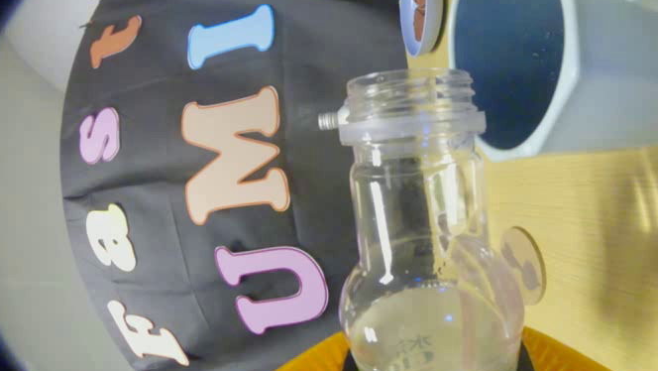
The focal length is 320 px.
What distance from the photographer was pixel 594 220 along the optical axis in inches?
7.20

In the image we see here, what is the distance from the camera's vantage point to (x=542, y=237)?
253mm

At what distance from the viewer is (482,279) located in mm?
84

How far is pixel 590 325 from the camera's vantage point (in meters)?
0.182

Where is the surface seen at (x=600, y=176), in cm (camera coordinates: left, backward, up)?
(-19.2, -17.4, 1.1)

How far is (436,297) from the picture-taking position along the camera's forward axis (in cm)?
8.4

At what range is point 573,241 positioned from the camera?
20.9 cm

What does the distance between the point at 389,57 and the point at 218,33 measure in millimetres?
508

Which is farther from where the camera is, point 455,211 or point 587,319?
point 587,319

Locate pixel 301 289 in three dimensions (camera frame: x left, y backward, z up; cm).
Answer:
(8.9, -84.3, -31.3)

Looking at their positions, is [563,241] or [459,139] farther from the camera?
[563,241]

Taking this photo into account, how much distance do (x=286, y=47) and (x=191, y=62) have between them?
0.298 meters

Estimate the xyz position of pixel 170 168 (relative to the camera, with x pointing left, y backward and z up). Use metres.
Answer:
(0.470, -0.861, 0.060)

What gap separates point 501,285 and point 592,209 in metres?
0.175

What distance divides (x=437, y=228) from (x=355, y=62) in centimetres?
77.6

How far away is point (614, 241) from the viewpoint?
0.529 ft

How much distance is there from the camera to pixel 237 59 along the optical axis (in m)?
0.807

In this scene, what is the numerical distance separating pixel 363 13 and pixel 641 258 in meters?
0.857

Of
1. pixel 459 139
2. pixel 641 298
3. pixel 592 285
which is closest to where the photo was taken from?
pixel 459 139

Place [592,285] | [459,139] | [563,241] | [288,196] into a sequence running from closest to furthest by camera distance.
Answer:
[459,139], [592,285], [563,241], [288,196]

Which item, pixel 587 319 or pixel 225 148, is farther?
pixel 225 148

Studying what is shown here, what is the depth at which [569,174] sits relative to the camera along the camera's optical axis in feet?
0.681
